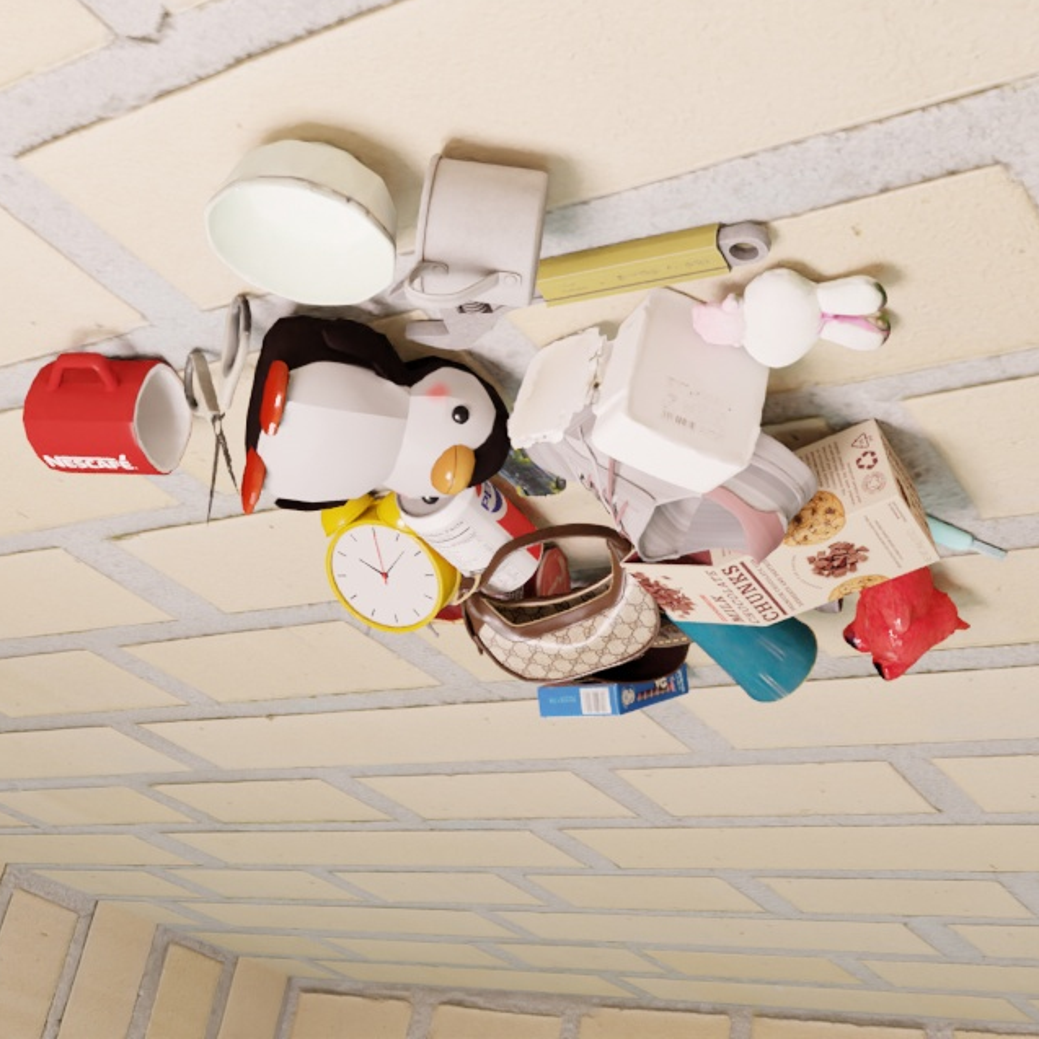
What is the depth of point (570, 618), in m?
1.184
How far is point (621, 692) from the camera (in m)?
1.427
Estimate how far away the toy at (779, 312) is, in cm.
92.8
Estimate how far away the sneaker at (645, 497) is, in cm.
105.1
